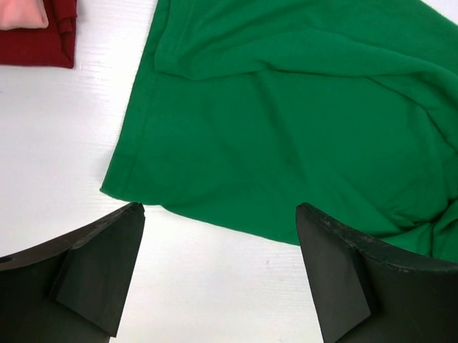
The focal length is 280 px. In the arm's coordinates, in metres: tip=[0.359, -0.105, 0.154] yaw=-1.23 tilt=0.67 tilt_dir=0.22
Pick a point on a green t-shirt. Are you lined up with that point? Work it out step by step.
Green t-shirt: pixel (270, 106)
Where the gripper would land, going straight down: (212, 160)
Error right in the picture ≈ 0.058 m
Error up in the picture ≈ 0.054 m
Picture right, in the arm's axes = (cos(yaw), sin(yaw)) = (cos(-1.23), sin(-1.23)) = (0.334, -0.942)
Picture up, in the arm's axes = (-sin(yaw), cos(yaw)) = (0.942, 0.334)
Move = error right × picture right + error up × picture up = 0.058 × (0.334, -0.942) + 0.054 × (0.942, 0.334) = (0.070, -0.037) m
New position = tip + move = (0.359, -0.105) + (0.070, -0.037) = (0.429, -0.142) m
Length of the move = √(0.070² + (-0.037)²) = 0.079 m
Lined up (within 0.02 m)? 0.079 ≥ 0.02, so no
